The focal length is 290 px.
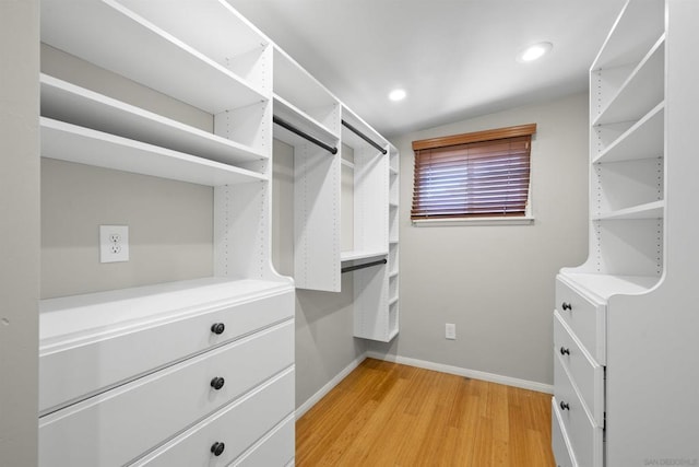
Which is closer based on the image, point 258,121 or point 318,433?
point 258,121

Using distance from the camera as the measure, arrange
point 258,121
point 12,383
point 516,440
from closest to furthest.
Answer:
point 12,383 < point 258,121 < point 516,440

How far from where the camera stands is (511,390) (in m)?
2.33

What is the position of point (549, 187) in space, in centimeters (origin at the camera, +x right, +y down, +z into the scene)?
(158, -36, 229)

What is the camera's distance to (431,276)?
2.72 m

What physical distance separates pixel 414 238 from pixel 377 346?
1155 millimetres

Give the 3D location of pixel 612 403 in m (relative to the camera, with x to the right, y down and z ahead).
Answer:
(0.80, 0.52, 0.89)

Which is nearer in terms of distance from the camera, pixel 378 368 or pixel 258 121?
pixel 258 121

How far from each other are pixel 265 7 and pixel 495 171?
6.65ft

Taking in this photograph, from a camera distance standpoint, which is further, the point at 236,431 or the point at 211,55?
the point at 211,55

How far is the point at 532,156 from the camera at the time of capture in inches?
92.4

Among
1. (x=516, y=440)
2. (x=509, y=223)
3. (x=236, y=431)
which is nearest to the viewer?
(x=236, y=431)

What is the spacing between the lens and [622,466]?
88 cm

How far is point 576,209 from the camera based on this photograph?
2203 mm

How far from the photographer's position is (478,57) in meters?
1.71

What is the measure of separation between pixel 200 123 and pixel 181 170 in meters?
0.36

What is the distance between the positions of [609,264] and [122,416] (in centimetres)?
202

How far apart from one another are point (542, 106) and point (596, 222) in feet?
4.19

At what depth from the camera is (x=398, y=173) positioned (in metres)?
2.84

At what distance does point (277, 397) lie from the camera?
1.15m

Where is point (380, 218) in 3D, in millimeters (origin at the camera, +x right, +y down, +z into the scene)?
(274, -134, 2559)

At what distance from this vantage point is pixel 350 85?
6.55ft

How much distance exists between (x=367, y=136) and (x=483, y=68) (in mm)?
910
